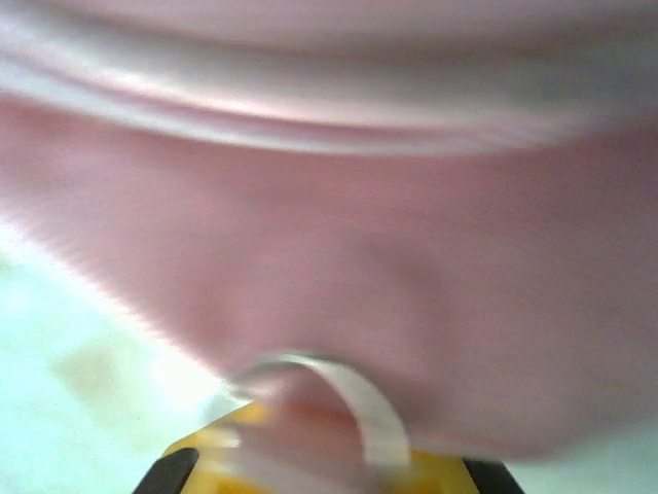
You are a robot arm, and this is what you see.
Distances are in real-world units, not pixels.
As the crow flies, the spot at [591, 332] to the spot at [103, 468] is 6 in.
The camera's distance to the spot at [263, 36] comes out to 5 in.
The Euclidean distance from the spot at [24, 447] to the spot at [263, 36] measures 7 in.
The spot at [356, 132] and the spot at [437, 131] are 1 in apart.
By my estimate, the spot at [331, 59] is 5 in from the camera.
